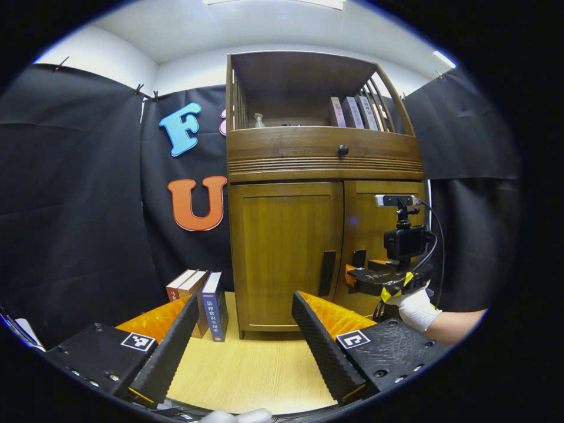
What is the distance between the camera and the round knob at pixel [342, 150]? In inches, please.
roughly 16.7 inches
depth of the open shelf at pixel [305, 102]
In inches, please.
roughly 30.8 inches
The spot at pixel [332, 122] or the wooden shoe cabinet at pixel [324, 165], farther from camera?
the spot at pixel [332, 122]
Looking at this photo, what's the depth of the spot at pixel [250, 158]? In inches, please.
roughly 16.7 inches
Tell me how far it is between the spot at pixel [251, 252] and the open shelf at pixel [305, 102]. In inches, please.
roughly 32.5 inches
So how far away from us is the spot at pixel [170, 217] in this picture? In inches, please.
roughly 34.0 inches
Which is farther away in this picture, the spot at pixel [337, 248] or the spot at pixel [311, 321]?
the spot at pixel [337, 248]
The spot at pixel [272, 326] is how far from the camera? In inches, please.
roughly 19.5 inches
